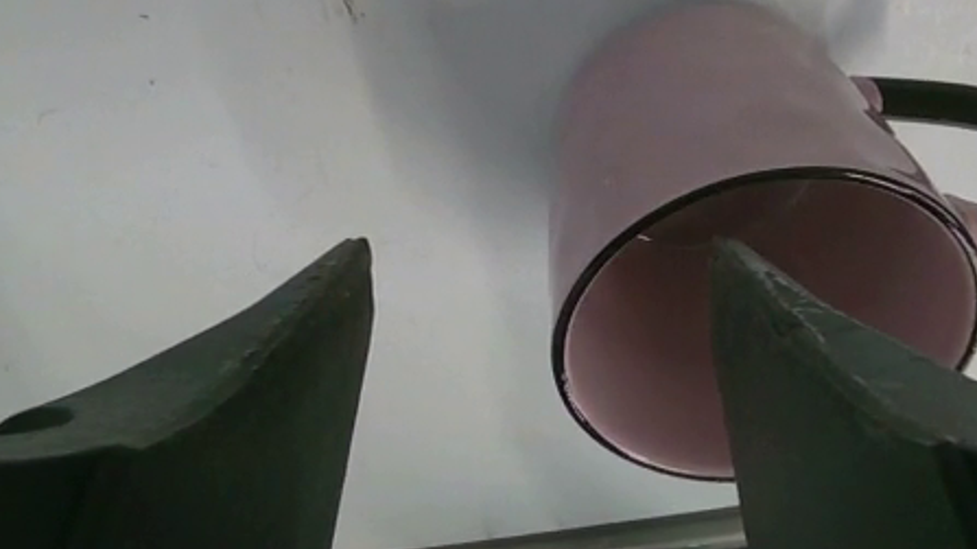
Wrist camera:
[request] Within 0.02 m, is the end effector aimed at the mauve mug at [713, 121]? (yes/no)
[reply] No.
